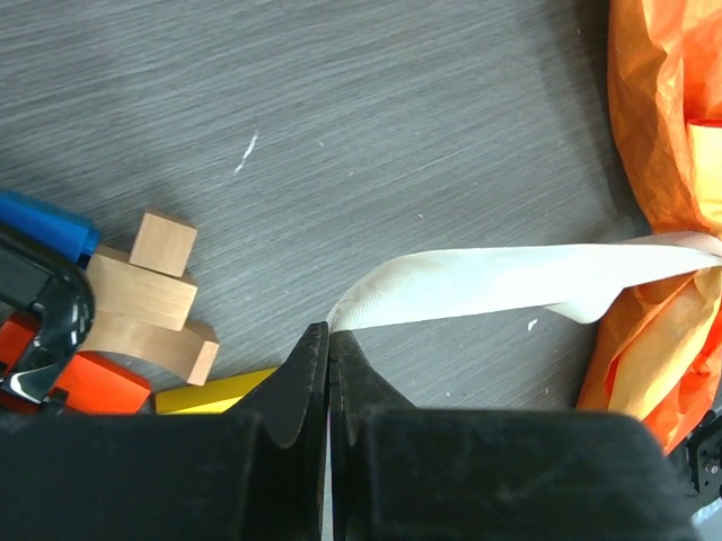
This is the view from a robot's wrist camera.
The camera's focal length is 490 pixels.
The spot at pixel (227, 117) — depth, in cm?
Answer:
25 cm or so.
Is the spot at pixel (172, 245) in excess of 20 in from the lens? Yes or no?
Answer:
No.
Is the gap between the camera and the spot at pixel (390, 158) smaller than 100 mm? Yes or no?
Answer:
No.
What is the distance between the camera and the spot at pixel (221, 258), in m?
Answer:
The spot at pixel (221, 258) sits about 0.26 m away.
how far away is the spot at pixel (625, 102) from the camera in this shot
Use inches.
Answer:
12 in or so.
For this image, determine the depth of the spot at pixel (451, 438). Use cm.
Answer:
3 cm, roughly.
